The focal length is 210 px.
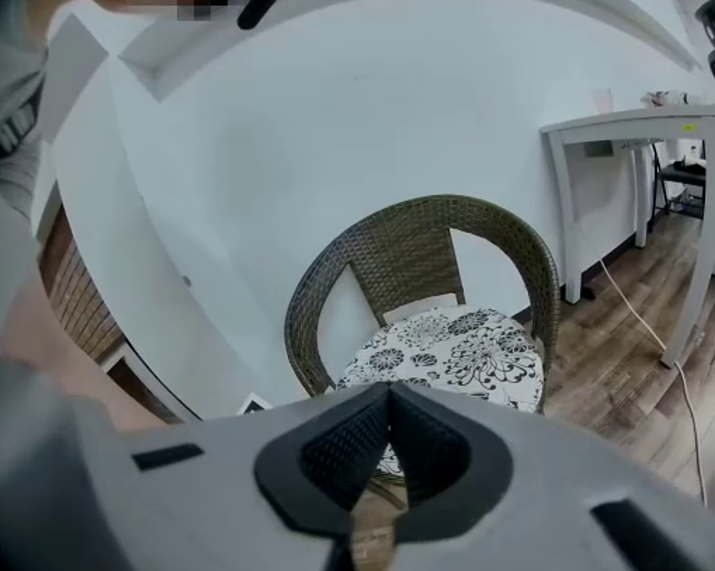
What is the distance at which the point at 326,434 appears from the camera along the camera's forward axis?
2.58 inches

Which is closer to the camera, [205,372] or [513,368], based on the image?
[513,368]

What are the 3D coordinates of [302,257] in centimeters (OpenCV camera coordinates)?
(-16.5, -8.3, 63.3)

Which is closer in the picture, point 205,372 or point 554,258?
point 205,372

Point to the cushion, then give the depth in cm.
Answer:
[465, 345], 37.6 cm

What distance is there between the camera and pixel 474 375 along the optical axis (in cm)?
30.1

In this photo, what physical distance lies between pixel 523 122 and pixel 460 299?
0.646 metres

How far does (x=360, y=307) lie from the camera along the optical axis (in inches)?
26.77

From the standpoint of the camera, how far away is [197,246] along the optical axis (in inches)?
21.00

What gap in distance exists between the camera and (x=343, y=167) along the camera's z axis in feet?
1.772

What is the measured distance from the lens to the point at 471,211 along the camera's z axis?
0.412 metres

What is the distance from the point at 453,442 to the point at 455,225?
0.486 meters

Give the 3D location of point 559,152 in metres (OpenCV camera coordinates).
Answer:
(0.669, -0.458, 0.449)

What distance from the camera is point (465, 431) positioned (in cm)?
5.8

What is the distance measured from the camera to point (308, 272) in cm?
56.0

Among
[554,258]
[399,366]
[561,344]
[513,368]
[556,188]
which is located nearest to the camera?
[513,368]

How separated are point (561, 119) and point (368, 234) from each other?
86.3cm

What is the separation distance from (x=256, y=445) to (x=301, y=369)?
40.2 centimetres
